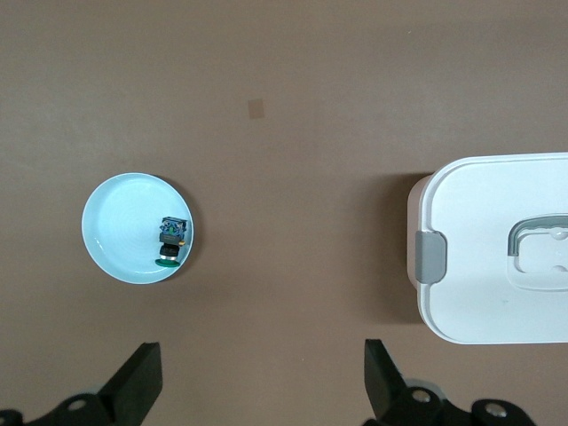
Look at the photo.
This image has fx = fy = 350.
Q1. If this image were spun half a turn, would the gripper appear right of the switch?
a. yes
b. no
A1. b. no

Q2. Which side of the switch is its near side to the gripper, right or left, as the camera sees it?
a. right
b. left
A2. a. right

